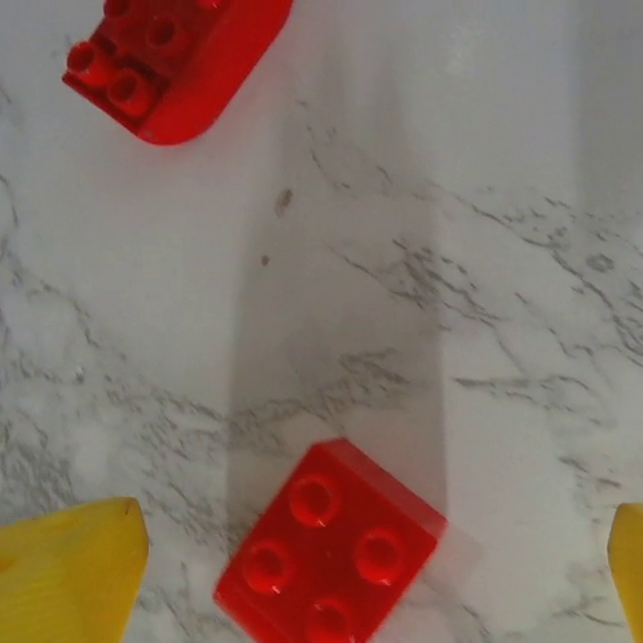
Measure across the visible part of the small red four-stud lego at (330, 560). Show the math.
Real size ≈ 3.1 cm
Edges: (264, 512), (394, 606)
Size in pixels = √((394 − 264)² + (606 − 512)²) = 160 px
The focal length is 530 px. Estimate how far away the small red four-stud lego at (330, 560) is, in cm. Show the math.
Distance = focal length × real size ÷ size in pixels = 530 × 3.1 ÷ 160 = 10.3 cm
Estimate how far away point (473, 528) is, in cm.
11.5
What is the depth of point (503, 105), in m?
0.127
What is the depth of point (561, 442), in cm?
11.3
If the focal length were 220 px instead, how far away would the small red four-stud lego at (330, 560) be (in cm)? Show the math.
Distance = focal length × real size ÷ size in pixels = 220 × 3.1 ÷ 160 = 4.3 cm
